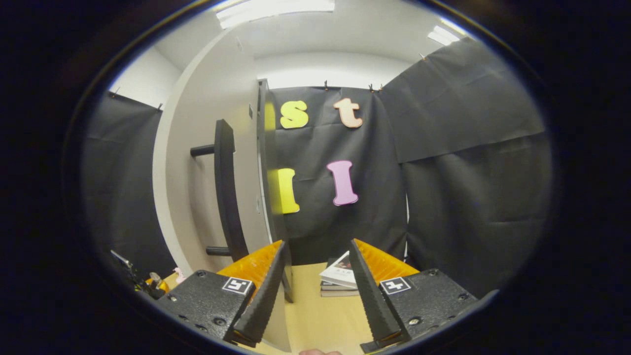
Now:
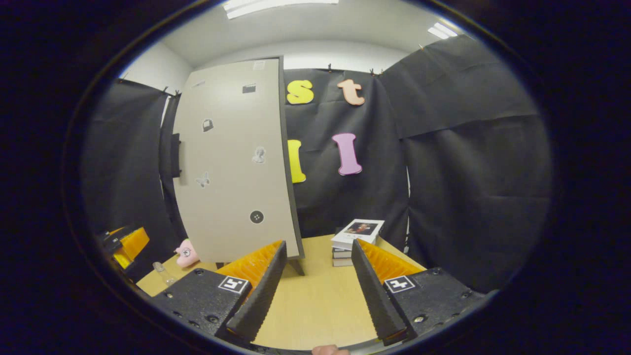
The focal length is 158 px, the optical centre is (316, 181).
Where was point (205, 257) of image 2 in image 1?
hidden
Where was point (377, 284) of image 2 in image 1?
on the gripper
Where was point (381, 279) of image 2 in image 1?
on the gripper
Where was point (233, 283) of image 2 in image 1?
on the gripper
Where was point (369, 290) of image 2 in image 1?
on the gripper
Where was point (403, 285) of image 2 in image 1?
on the gripper
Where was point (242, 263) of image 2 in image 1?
on the gripper
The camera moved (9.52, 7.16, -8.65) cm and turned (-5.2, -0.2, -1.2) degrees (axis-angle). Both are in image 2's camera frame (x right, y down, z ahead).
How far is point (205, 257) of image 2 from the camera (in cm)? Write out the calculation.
Match in image 1: hidden, so can't triangulate
Estimated depth ~ 34.9 cm
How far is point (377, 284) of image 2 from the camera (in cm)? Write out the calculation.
Match in image 1: it moves with the camera, so can't triangulate
Estimated depth ~ 7.1 cm
